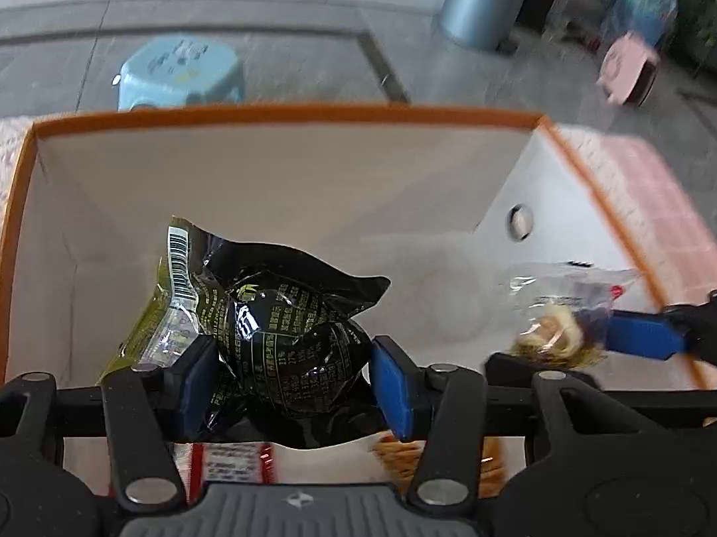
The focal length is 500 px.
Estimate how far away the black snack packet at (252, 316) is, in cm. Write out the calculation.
Real size ≈ 5.8 cm
Endpoints: (216, 430), (275, 245)
Apparent size = √((275 - 216)² + (430 - 245)²) = 194 px
Depth = focal length × real size / apparent size = 500 × 5.8 / 194 = 14.9 cm
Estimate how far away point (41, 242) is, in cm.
21.4
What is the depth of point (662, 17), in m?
1.612
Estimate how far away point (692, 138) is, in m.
1.455
